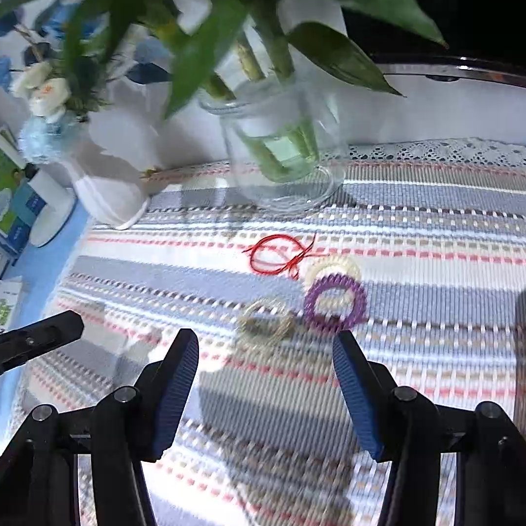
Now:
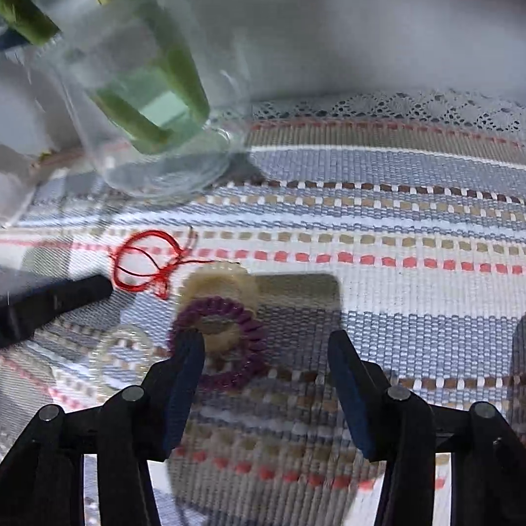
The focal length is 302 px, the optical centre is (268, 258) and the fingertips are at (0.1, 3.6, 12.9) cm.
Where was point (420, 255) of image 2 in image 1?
[455, 251]
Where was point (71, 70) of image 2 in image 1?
[239, 122]
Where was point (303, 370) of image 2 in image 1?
[389, 319]
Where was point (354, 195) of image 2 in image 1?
[414, 215]
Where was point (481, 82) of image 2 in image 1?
[498, 131]
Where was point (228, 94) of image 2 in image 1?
[325, 141]
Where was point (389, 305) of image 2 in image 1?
[437, 282]
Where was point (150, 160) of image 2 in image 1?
[275, 185]
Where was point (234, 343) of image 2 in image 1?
[346, 304]
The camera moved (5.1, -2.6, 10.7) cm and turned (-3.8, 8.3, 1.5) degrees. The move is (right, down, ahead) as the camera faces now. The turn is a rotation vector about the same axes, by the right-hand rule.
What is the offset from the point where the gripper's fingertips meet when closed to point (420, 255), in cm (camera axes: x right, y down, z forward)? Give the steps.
Same point in image 1: (455, 251)
Lens distortion: too large to triangulate
Depth by eye: about 16.4 cm
Right of the camera: about 9.1 cm
Down from the camera: about -0.2 cm
From the fingertips = (right, down, depth) - fingertips = (9.1, -0.2, 16.4) - (0.1, 3.6, 12.9) = (9.0, -3.8, 3.5) cm
Would closing now pinch that exact spot? no
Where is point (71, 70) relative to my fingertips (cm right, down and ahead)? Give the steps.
Same point in image 1: (239, 122)
Lens distortion: too large to triangulate
Depth by eye: about 11.8 cm
Right of the camera: about -11.1 cm
Down from the camera: about -10.7 cm
From the fingertips = (right, down, depth) - fingertips = (-11.1, -10.7, 11.8) - (0.1, 3.6, 12.9) = (-11.2, -14.3, -1.1) cm
Would closing now pinch that exact spot? no
